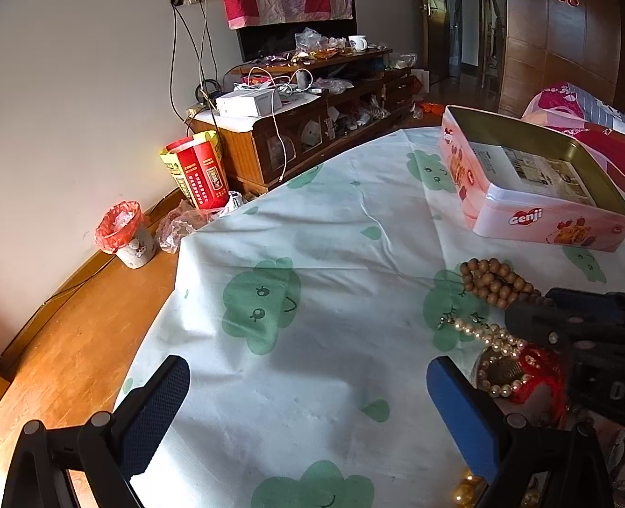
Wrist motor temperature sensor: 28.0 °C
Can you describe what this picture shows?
A gripper is held over a table with a white cloth patterned with green clouds, where bead strings and a pink tin sit, and behind it are a cluttered wooden cabinet, a red bag and a small bin with a red liner.

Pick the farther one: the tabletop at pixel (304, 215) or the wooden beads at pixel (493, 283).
The tabletop

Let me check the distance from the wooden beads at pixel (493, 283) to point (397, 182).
0.13 metres

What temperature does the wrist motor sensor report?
28.0 °C

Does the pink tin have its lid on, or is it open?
The pink tin is open, with no lid on it.

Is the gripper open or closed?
It is open.

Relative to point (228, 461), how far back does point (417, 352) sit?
0.04 metres

